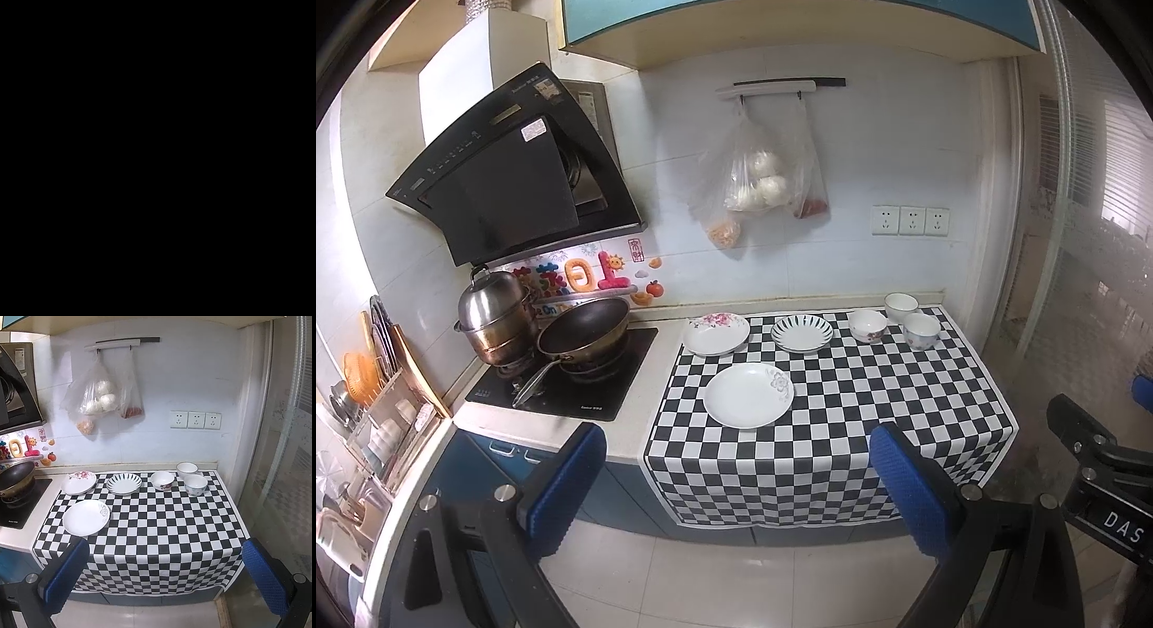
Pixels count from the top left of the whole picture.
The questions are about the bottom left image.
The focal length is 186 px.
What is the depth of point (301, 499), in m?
0.456
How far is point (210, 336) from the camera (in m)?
0.523
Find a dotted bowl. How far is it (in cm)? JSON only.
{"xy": [195, 485], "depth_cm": 82.1}
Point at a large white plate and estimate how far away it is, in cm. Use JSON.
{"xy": [86, 517], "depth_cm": 67.3}
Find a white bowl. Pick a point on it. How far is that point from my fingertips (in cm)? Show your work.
Where the fingertips would meet: pixel (169, 534), depth ≈ 12.9 cm
White bowl: pixel (187, 470), depth ≈ 89.9 cm
Ahead = object depth - fingertip depth = 89.9 - 12.9 = 77.0 cm
Right of the fingertips ≈ 9.2 cm
Down from the fingertips ≈ -10.3 cm
Distance = √(ahead² + right² + down²) = √(77.0² + 9.2² + (-10.3)²) = 78.2 cm
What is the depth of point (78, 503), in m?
0.712
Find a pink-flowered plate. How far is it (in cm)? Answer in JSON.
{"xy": [78, 482], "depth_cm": 85.1}
